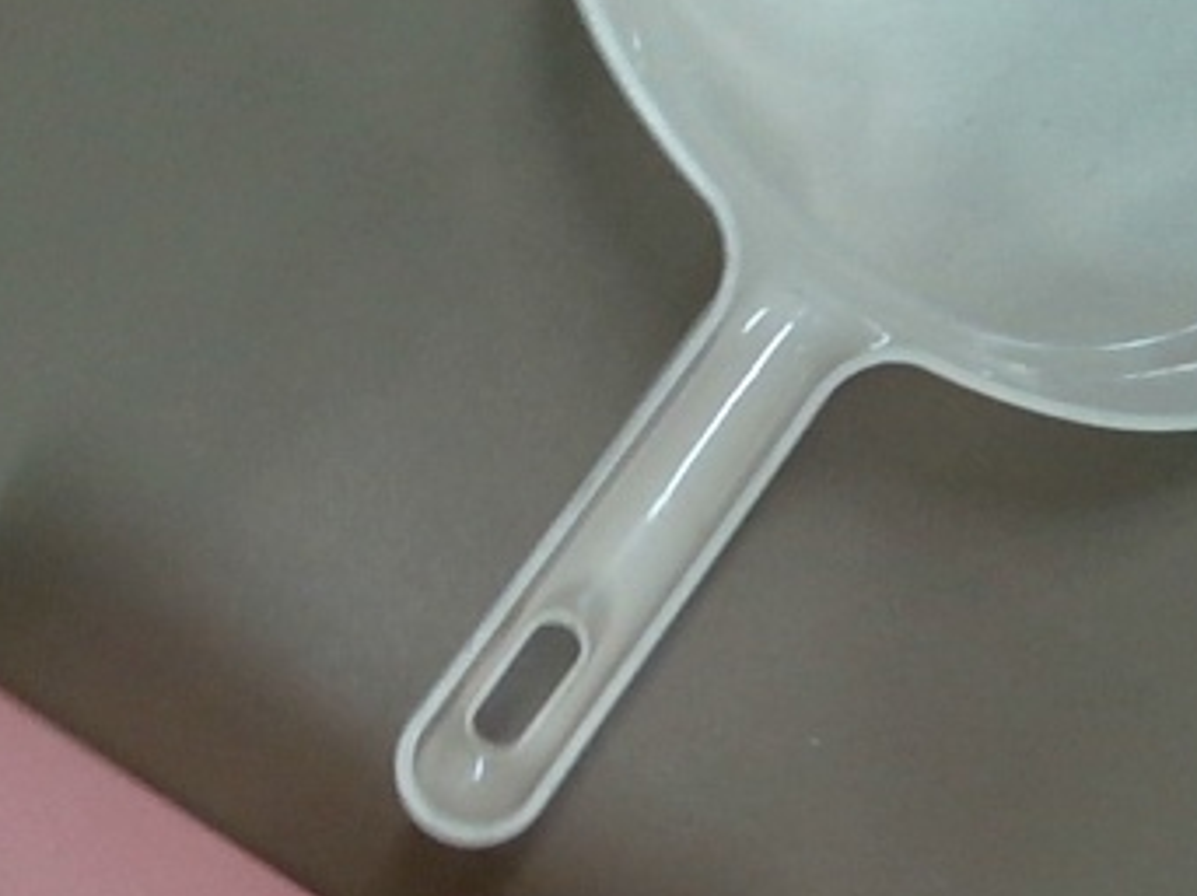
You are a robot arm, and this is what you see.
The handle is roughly 3 centimetres across.
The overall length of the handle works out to 13 centimetres.
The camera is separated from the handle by 28 centimetres.
